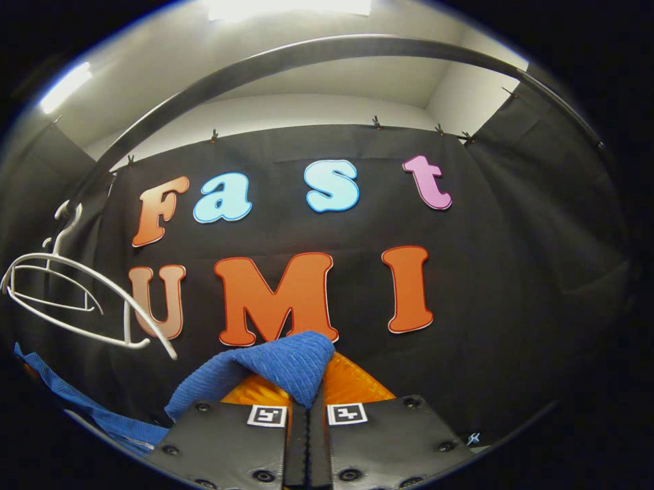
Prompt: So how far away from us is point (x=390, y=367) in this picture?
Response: roughly 0.508 m

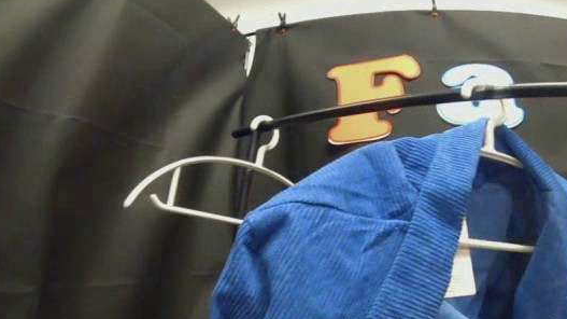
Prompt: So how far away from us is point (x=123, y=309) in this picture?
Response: roughly 0.650 m

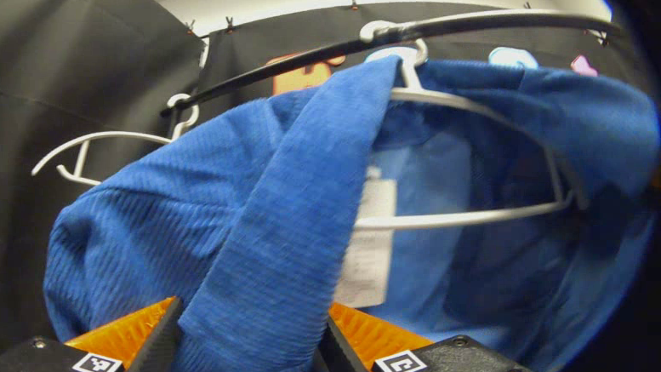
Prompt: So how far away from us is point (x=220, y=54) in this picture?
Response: roughly 0.903 m

